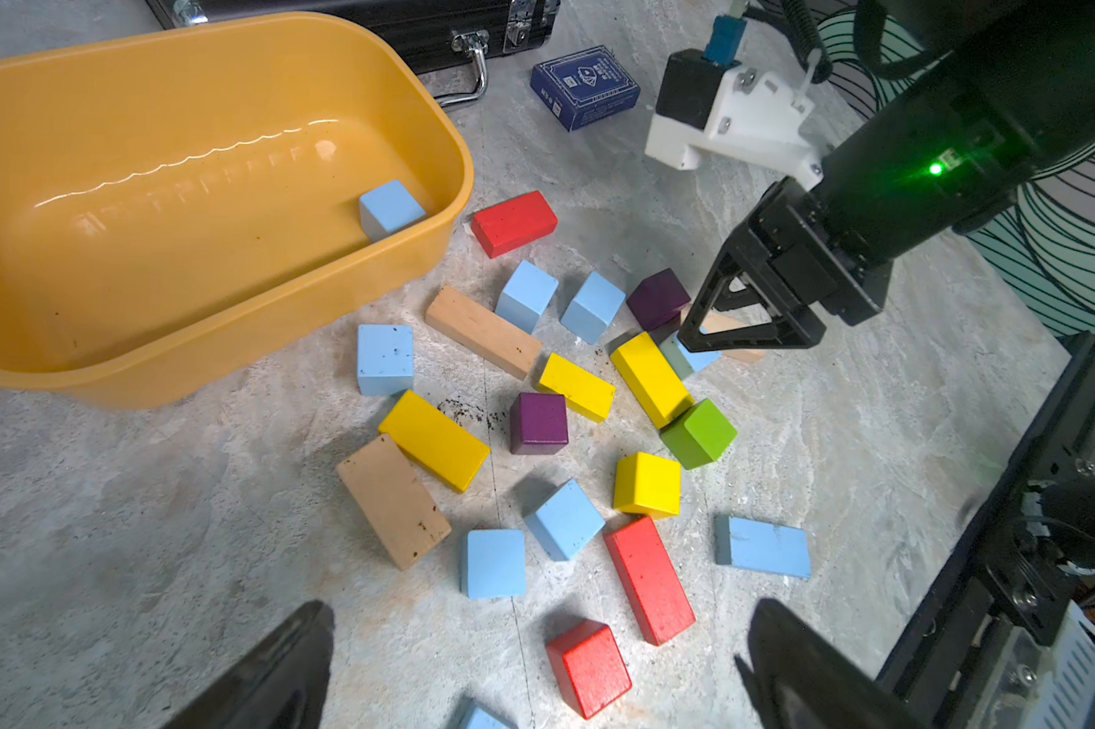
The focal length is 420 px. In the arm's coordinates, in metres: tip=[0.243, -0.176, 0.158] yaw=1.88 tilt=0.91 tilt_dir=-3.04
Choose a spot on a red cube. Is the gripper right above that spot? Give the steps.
Red cube: at (588, 667)
Where the gripper would land: (475, 590)
Error right in the picture ≈ 0.057 m
Error up in the picture ≈ -0.032 m
Picture right, in the arm's axes = (cos(yaw), sin(yaw)) = (cos(1.88), sin(1.88)) = (-0.304, 0.953)
Picture up, in the arm's axes = (-sin(yaw), cos(yaw)) = (-0.953, -0.304)
Move = error right · picture right + error up · picture up = 0.057 · (-0.304, 0.953) + (-0.032) · (-0.953, -0.304) = (0.013, 0.064) m
Goal = tip + move = (0.243, -0.176) + (0.013, 0.064) = (0.256, -0.112) m
Length of the move = √(0.013² + 0.064²) = 0.065 m
Lined up (within 0.02 m)? 0.065 ≥ 0.02, so no
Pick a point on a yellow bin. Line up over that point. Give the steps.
Yellow bin: at (460, 164)
Where the gripper would land: (475, 590)
Error right in the picture ≈ -0.026 m
Error up in the picture ≈ 0.220 m
Picture right, in the arm's axes = (cos(yaw), sin(yaw)) = (cos(1.88), sin(1.88)) = (-0.304, 0.953)
Picture up, in the arm's axes = (-sin(yaw), cos(yaw)) = (-0.953, -0.304)
Move = error right · picture right + error up · picture up = -0.026 · (-0.304, 0.953) + 0.220 · (-0.953, -0.304) = (-0.202, -0.092) m
Goal = tip + move = (0.243, -0.176) + (-0.202, -0.092) = (0.041, -0.268) m
Length of the move = √((-0.202)² + (-0.092)²) = 0.222 m
Already lined up (within 0.02 m)? 0.222 ≥ 0.02, so no
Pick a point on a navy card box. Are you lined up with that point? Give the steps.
Navy card box: at (584, 84)
Where the gripper would land: (475, 590)
Error right in the picture ≈ 0.077 m
Error up in the picture ≈ 0.385 m
Picture right, in the arm's axes = (cos(yaw), sin(yaw)) = (cos(1.88), sin(1.88)) = (-0.304, 0.953)
Picture up, in the arm's axes = (-sin(yaw), cos(yaw)) = (-0.953, -0.304)
Move = error right · picture right + error up · picture up = 0.077 · (-0.304, 0.953) + 0.385 · (-0.953, -0.304) = (-0.390, -0.044) m
Goal = tip + move = (0.243, -0.176) + (-0.390, -0.044) = (-0.147, -0.220) m
Length of the move = √((-0.390)² + (-0.044)²) = 0.392 m
Lined up (within 0.02 m)? 0.392 ≥ 0.02, so no
